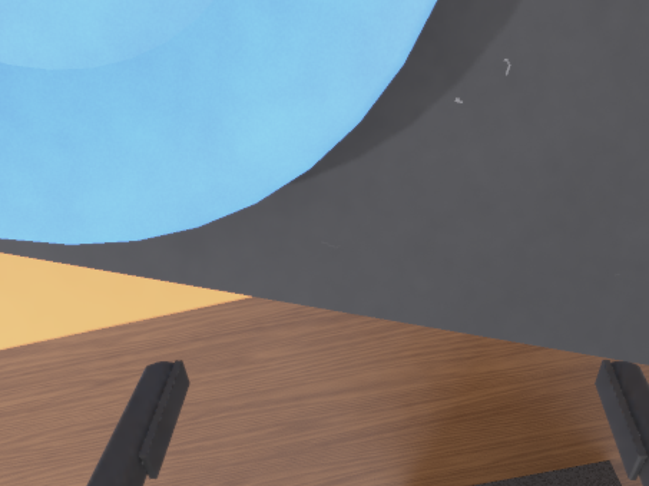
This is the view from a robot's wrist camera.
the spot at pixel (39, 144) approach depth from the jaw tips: 9.8 centimetres
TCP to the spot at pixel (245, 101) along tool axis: 10.3 centimetres
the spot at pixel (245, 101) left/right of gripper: Left
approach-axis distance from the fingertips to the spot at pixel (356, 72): 10.1 centimetres
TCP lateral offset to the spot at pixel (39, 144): Left 11.6 centimetres
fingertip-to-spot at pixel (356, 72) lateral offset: Left 1.1 centimetres
